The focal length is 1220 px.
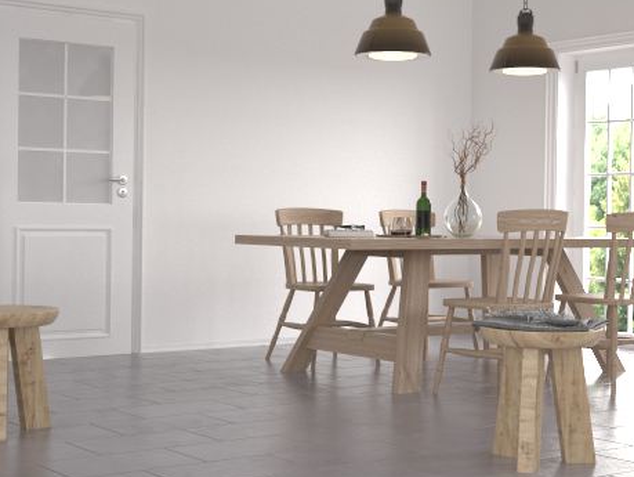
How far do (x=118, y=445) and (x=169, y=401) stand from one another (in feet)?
3.54

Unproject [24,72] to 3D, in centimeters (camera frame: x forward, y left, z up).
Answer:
(705, 169, 95)

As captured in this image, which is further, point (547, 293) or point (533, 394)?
point (547, 293)

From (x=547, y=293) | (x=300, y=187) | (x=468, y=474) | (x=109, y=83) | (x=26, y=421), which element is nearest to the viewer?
(x=468, y=474)

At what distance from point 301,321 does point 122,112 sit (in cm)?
189

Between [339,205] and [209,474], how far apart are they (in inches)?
177

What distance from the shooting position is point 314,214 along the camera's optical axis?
7413 mm

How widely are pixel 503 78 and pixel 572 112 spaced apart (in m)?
0.59

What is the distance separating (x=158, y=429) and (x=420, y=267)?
1.92 metres

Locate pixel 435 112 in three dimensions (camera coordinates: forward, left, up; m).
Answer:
(8.91, -0.87, 0.92)

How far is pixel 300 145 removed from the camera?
8.19m

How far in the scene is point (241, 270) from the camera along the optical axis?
7.94 metres

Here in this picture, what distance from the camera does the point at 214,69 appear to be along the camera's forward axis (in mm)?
7783

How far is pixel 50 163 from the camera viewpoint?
7.16 metres

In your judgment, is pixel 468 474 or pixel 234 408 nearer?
pixel 468 474

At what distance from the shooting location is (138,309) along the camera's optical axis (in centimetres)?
750

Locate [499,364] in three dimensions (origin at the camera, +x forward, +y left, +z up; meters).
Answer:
(6.20, -0.92, -0.64)

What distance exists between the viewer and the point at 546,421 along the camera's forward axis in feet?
17.1

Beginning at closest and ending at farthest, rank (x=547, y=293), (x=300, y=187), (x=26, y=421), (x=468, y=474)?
1. (x=468, y=474)
2. (x=26, y=421)
3. (x=547, y=293)
4. (x=300, y=187)

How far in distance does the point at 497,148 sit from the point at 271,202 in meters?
1.86

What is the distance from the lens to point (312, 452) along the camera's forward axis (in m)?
4.44

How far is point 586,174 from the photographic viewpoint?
334 inches
